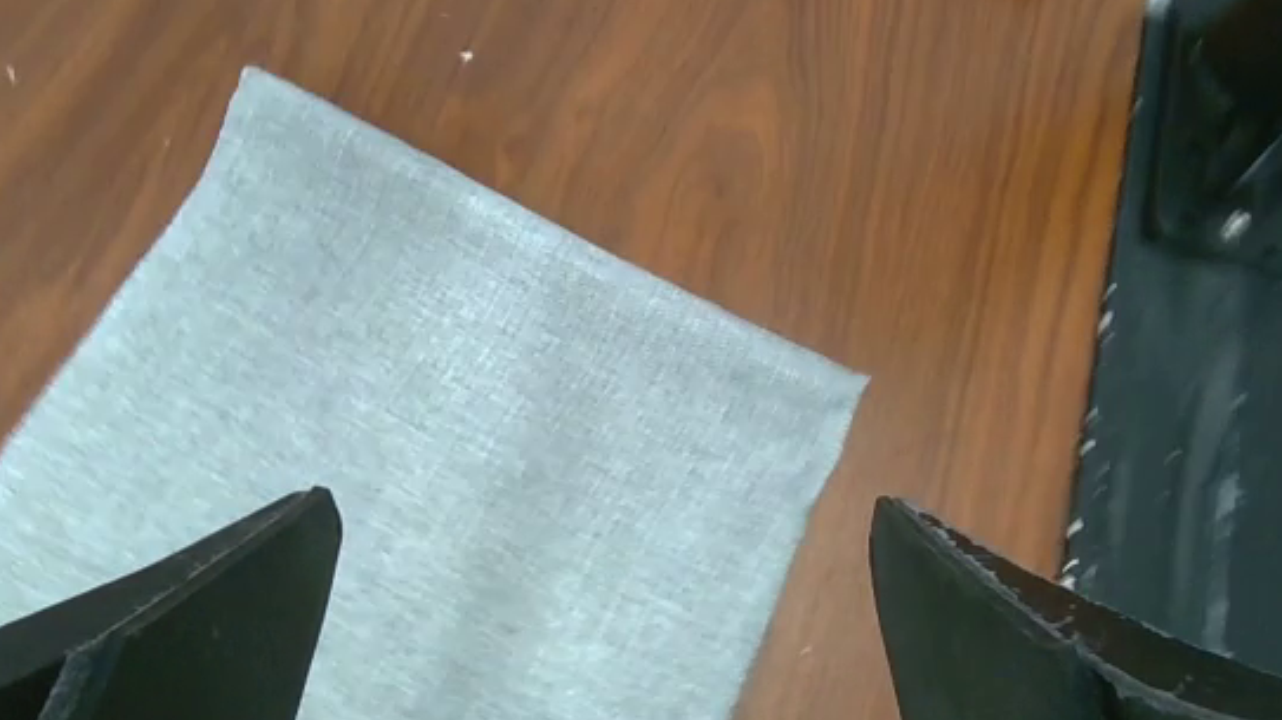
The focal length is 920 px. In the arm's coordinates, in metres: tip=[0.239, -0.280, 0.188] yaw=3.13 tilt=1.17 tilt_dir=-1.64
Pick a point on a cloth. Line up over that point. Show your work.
Cloth: pixel (574, 461)
Going straight down, the gripper lands at: (552, 597)
Offset right in the picture: about 0.005 m
Offset up in the picture: about 0.047 m
Picture right, in the arm's axes = (cos(yaw), sin(yaw)) = (cos(3.13), sin(3.13)) = (-1.000, 0.012)
Picture up, in the arm's axes = (-sin(yaw), cos(yaw)) = (-0.012, -1.000)
Move = offset right * picture right + offset up * picture up = 0.005 * (-1.000, 0.012) + 0.047 * (-0.012, -1.000) = (-0.006, -0.047) m
Goal = tip + move = (0.239, -0.280) + (-0.006, -0.047) = (0.233, -0.327) m
Length of the move = sqrt((-0.006)^2 + (-0.047)^2) = 0.047 m
Lined up to begin with (within 0.02 m)? 0.047 >= 0.02, so no
